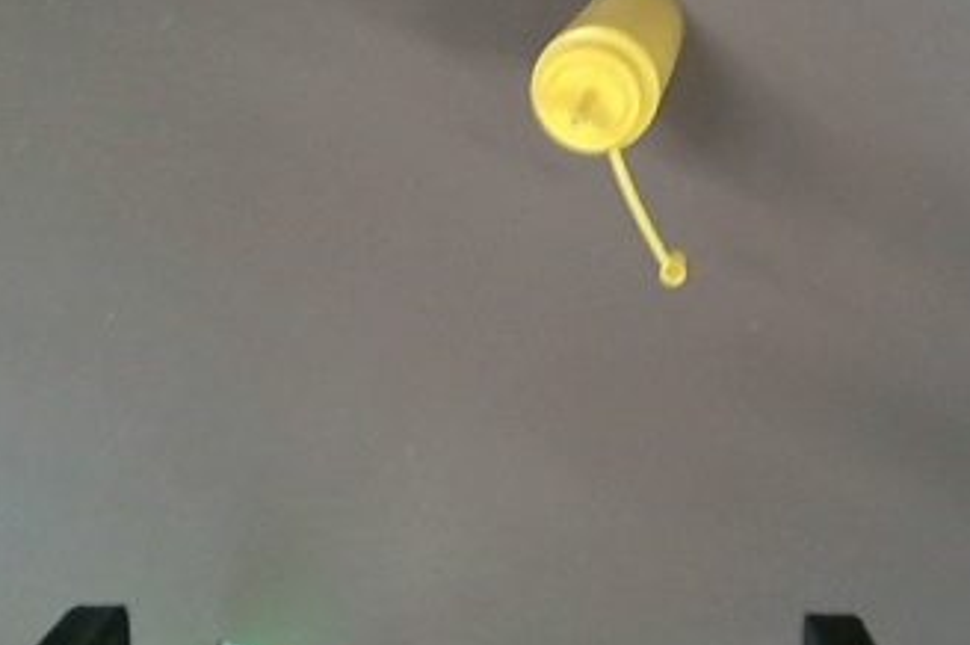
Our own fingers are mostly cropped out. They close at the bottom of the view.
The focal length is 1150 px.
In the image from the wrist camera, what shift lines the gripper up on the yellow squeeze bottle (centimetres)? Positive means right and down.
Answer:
+3.0, -8.3
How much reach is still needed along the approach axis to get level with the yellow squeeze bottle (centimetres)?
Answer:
25.8
